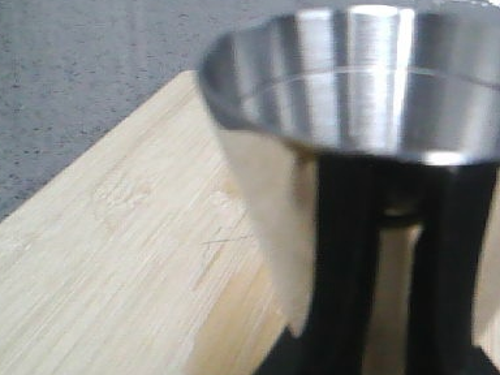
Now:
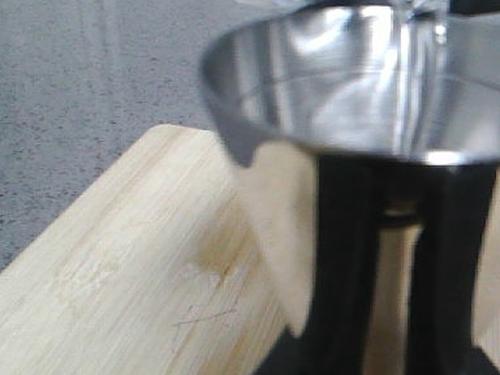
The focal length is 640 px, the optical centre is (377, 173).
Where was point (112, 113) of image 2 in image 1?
[142, 62]
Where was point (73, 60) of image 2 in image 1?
[105, 13]
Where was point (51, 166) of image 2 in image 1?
[84, 105]
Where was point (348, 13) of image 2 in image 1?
moved
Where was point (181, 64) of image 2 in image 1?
[209, 21]
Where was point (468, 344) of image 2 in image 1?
on the gripper
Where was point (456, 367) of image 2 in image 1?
on the gripper
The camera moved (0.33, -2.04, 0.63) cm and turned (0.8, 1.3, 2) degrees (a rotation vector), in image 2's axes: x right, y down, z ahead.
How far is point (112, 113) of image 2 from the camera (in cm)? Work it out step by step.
Same point in image 1: (142, 62)
Lens distortion: small
With the camera's turn undone = (142, 62) rotated by (-0.8, -1.3, -2) degrees = (122, 79)
Parallax in y = 79 - 113 = -34 px
Pixels from centre = 79 - 173 = -94 px
Depth = (focal length × move down - pixels from centre × move ahead) / parallax = (640 × (-2.04) - (-94) × 0.63) / (-34) = (-1305.6 - (-59.22)) / (-34) = -1246.38 / (-34) = 36.7 cm
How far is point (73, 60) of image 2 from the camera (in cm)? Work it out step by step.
Same point in image 1: (105, 13)
Lens distortion: small
With the camera's turn undone = (105, 13) rotated by (-0.8, -1.3, -2) degrees = (83, 31)
Parallax in y = 31 - 60 = -29 px
Pixels from centre = 31 - 173 = -142 px
Depth = (focal length × move down - pixels from centre × move ahead) / parallax = (640 × (-2.04) - (-142) × 0.63) / (-29) = (-1305.6 - (-89.46)) / (-29) = -1216.14 / (-29) = 41.9 cm
